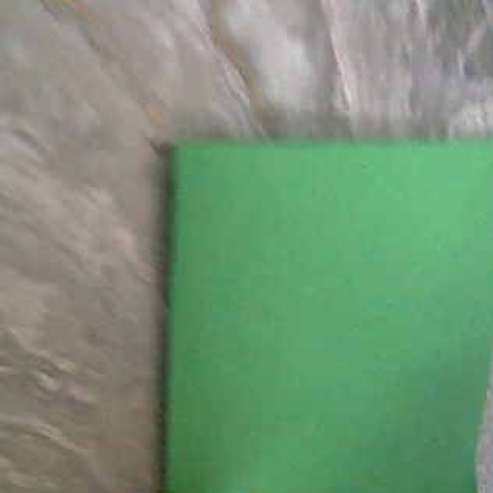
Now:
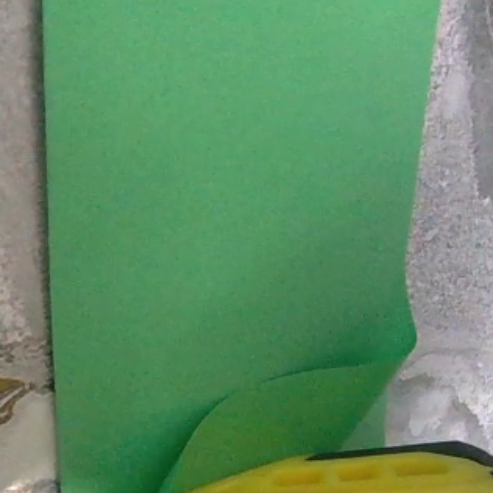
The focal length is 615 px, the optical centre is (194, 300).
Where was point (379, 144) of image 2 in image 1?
[463, 362]
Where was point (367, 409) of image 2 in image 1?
out of view
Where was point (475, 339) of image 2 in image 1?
out of view
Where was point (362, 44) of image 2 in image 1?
[452, 285]
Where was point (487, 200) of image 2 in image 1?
out of view
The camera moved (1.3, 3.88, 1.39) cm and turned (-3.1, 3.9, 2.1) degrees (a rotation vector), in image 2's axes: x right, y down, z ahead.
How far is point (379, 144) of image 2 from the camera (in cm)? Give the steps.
Match in image 1: (463, 362)
Lens distortion: small
Without the rotation = (463, 362) rotated by (3.1, -3.9, -2.1) degrees = (415, 318)
Shift in y = 318 - 144 = 174 px
Pixels from centre = 318 - 300 = 18 px
Depth = (focal length × move down - pixels from centre × move ahead) / shift = (615 × 3.88 - 18 × 1.39) / 174 = (2386.2 - 25.02) / 174 = 2361.18 / 174 = 13.6 cm
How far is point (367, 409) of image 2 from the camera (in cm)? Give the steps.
Match in image 1: out of view, so can't triangulate
Estimated depth ≈ 15.3 cm
